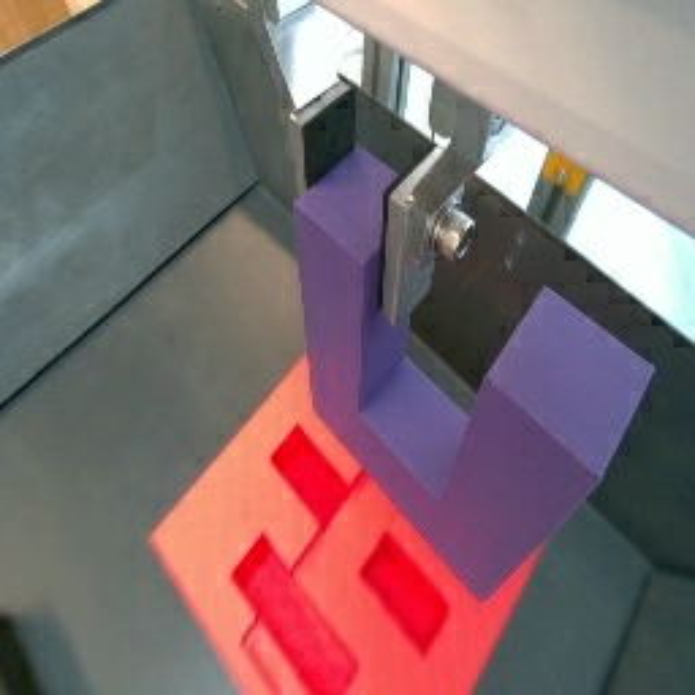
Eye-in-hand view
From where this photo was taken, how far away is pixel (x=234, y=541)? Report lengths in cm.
33.0 centimetres.

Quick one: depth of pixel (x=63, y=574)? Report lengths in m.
0.369 metres from the camera.

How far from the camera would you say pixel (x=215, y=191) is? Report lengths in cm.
Around 53.3 centimetres.

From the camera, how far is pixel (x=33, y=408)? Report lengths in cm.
About 43.2 centimetres from the camera.

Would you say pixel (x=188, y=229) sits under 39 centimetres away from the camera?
no

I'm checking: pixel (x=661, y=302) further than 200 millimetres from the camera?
yes

